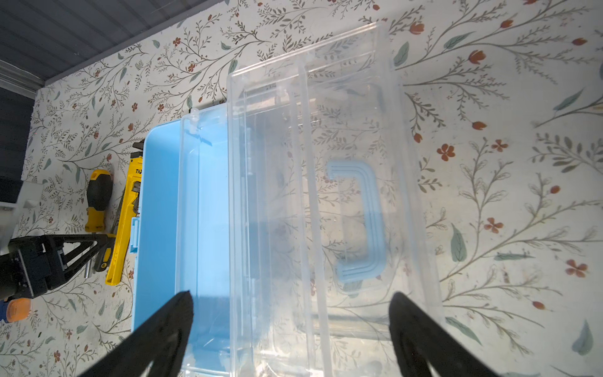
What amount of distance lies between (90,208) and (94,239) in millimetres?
82

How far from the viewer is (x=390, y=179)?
0.243 meters

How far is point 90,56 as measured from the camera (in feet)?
1.779

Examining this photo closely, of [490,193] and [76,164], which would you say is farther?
[76,164]

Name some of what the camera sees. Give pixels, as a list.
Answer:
- clear lid (326, 114)

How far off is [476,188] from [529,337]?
0.418 feet

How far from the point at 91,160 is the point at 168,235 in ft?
1.088

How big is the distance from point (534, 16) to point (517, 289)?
25.9cm

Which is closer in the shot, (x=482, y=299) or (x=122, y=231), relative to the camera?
(x=482, y=299)

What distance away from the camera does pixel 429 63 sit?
9.76 inches

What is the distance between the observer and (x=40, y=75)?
59.1cm

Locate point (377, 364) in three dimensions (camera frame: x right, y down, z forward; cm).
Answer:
(9.0, 17.6, 22.0)

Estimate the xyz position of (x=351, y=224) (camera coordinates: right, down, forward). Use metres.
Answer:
(0.071, 0.044, 0.250)

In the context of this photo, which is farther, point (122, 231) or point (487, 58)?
point (122, 231)

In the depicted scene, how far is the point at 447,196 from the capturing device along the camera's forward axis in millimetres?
221

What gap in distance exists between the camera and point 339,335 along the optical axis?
0.235m

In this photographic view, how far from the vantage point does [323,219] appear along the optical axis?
0.860ft

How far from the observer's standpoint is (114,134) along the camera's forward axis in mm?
431
